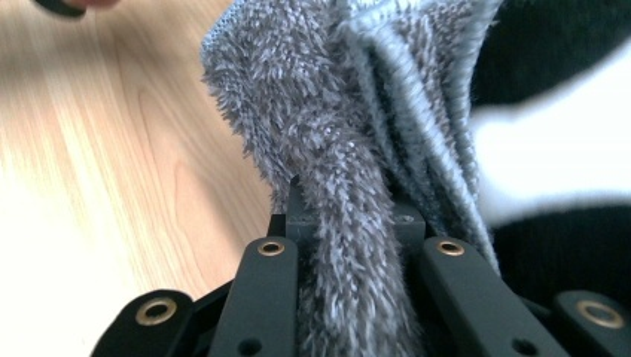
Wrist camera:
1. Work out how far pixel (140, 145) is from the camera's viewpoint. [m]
0.172 m.
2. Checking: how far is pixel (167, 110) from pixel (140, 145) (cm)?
2.5 cm.
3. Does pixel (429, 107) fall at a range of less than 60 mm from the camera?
Nope.
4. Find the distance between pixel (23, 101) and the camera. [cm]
18.1 cm.
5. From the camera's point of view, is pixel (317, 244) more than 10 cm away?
Nope.
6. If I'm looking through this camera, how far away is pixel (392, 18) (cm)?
8.5 cm.
